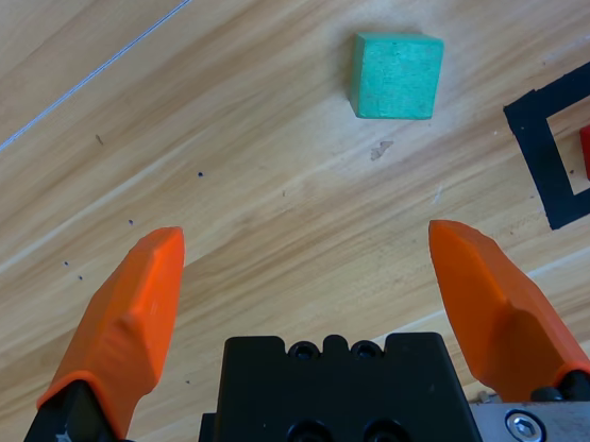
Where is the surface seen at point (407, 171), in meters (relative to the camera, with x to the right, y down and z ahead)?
(0.075, -0.033, 0.283)

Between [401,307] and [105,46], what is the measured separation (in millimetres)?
280

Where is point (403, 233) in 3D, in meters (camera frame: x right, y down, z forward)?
(0.078, 0.009, 0.305)

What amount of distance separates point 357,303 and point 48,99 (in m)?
0.265

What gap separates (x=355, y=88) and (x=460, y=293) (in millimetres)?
151

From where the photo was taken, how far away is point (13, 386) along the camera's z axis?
1.276ft

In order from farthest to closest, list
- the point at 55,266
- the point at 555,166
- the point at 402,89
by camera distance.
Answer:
the point at 55,266, the point at 555,166, the point at 402,89

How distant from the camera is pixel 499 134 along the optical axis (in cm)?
27.0

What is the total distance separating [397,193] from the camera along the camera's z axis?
0.954ft

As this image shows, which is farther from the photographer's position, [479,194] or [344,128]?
[479,194]

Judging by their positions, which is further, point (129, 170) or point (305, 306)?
point (305, 306)

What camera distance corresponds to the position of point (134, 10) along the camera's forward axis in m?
0.237

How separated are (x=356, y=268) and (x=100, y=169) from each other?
0.198 metres

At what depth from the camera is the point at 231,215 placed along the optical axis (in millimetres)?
300

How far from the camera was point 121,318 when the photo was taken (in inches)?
3.64

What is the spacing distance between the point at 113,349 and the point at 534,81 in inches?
10.69

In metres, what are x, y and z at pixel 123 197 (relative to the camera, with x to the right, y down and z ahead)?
(-0.122, -0.017, 0.294)

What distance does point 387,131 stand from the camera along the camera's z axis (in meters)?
0.270

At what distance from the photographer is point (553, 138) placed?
27.1cm

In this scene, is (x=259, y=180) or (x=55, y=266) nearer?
(x=259, y=180)

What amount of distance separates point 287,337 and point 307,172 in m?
0.149

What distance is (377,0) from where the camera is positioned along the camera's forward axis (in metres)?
0.234

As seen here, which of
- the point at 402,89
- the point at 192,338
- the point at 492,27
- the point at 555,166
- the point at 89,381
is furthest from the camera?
the point at 192,338
